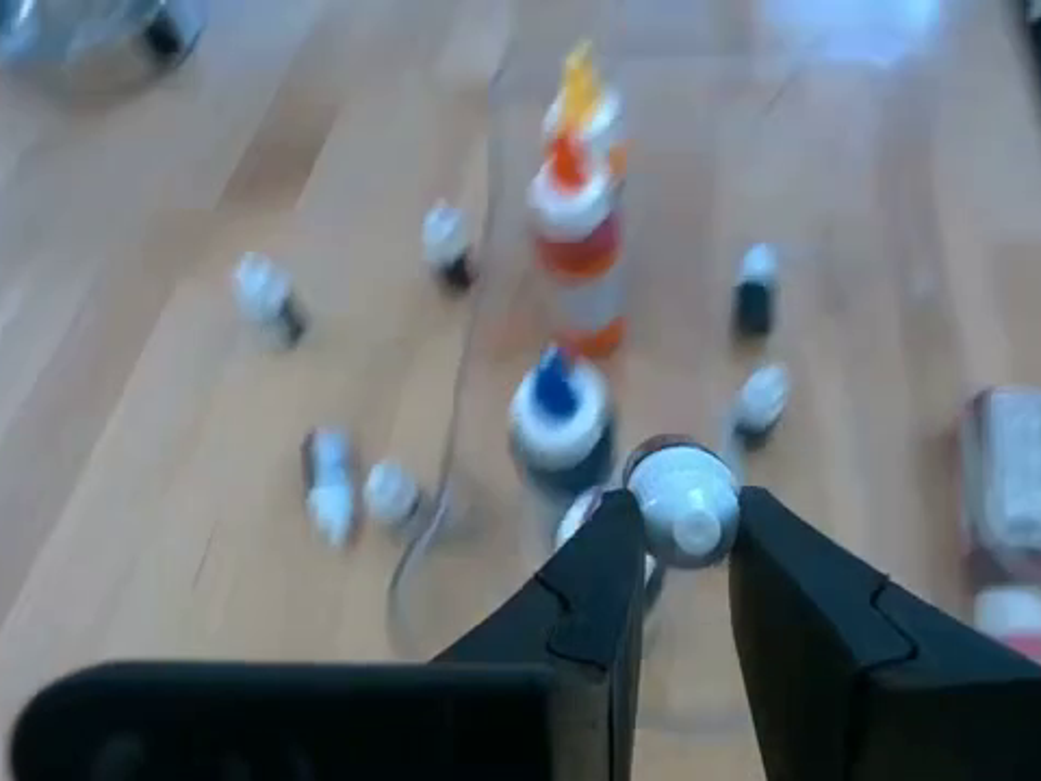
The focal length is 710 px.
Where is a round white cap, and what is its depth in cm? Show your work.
Location: (391, 489)
Edge pixels: (368, 515), (408, 475)
Size in pixels = sqrt((408 - 368)^2 + (515 - 475)^2) = 57 px
True size ≈ 2.3 cm
Depth = focal length * true size / size in pixels = 710 * 2.3 / 57 = 28.6 cm
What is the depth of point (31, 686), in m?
0.276
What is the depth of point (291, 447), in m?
0.325
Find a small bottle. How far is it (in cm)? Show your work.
Location: (267, 300)
Edge pixels: (236, 265), (304, 332)
Size in pixels = sqrt((304 - 236)^2 + (332 - 265)^2) = 95 px
True size ≈ 4.5 cm
Depth = focal length * true size / size in pixels = 710 * 4.5 / 95 = 33.6 cm
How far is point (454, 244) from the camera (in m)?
0.338
